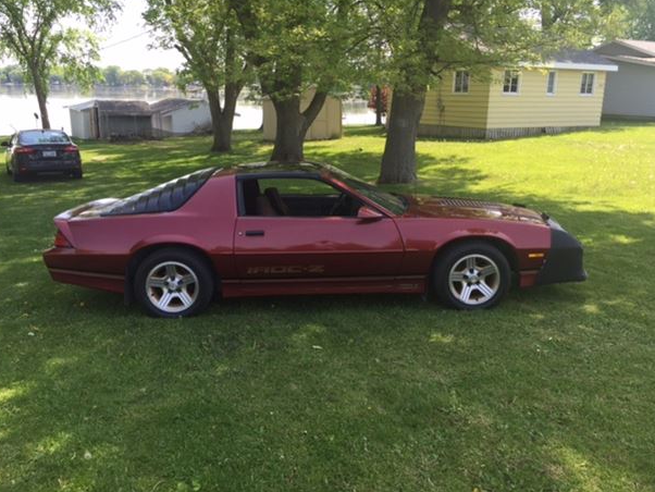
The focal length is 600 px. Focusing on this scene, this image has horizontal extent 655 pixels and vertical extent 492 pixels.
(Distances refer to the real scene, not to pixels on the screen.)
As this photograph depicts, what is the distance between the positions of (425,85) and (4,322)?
8.15 m

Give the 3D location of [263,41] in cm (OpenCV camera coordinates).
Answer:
(-118, -378, 1122)

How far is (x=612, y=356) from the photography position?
443 cm

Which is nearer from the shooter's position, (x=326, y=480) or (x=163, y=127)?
(x=326, y=480)

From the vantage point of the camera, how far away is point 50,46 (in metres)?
32.8

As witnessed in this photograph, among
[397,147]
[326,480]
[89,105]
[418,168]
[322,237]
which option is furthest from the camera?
[89,105]

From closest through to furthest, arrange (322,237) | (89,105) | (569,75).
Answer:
(322,237) → (569,75) → (89,105)

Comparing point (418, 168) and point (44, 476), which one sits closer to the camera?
point (44, 476)

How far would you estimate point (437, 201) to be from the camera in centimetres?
595

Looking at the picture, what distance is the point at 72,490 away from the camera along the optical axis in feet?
9.78

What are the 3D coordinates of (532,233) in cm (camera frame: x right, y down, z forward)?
(183, -11, 536)

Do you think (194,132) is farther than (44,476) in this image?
Yes

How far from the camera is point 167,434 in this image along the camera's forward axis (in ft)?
11.3

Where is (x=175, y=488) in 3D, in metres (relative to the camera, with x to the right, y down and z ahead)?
(-0.75, 1.20, 3.00)

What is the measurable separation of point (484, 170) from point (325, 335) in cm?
1148

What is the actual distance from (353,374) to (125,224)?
2410 millimetres

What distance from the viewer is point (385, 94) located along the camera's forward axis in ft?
106

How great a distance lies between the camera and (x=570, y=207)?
412 inches

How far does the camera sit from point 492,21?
11.5m

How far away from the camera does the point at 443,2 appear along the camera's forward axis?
11.4 metres

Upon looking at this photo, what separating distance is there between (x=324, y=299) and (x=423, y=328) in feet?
3.71

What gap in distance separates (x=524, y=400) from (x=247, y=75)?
10.9 metres

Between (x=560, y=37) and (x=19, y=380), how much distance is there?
1087 cm
